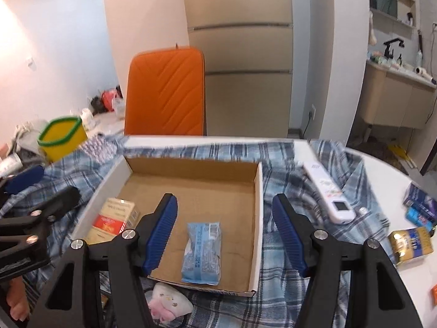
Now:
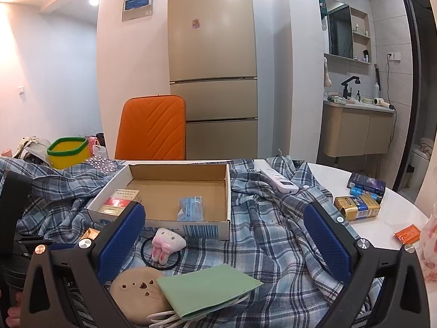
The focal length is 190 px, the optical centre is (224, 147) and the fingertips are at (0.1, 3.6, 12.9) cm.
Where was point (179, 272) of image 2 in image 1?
out of view
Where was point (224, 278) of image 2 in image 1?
out of view
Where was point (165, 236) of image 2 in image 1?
[164, 301]
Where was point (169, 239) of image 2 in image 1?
[170, 306]
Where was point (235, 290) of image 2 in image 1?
out of view
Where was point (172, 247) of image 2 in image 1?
[174, 315]
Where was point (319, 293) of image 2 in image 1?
out of view
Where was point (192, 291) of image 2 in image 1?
out of view
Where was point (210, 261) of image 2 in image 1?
[223, 326]
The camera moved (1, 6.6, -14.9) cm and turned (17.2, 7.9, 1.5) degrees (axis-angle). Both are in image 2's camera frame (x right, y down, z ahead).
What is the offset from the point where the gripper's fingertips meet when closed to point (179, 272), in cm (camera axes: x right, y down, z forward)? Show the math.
Same point in image 1: out of view, so can't triangulate
Estimated depth ~ 19.9 cm
Right of the camera ~ -5.8 cm
Down from the camera ~ 16.0 cm
From the fingertips = (right, down, depth) - fingertips = (-5.8, 16.0, 19.9) - (0.1, 3.6, 12.9) = (-5.9, 12.4, 7.0) cm
If I closed now, would that point be between the fingertips? no
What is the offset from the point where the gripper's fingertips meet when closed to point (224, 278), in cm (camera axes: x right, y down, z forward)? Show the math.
Same point in image 1: out of view, so can't triangulate
Estimated depth ~ 17.6 cm
Right of the camera ~ -0.1 cm
Down from the camera ~ 14.6 cm
From the fingertips = (right, down, depth) - fingertips = (-0.1, 14.6, 17.6) - (0.1, 3.6, 12.9) = (-0.2, 11.0, 4.7) cm
If I closed now, would that point be between the fingertips? no
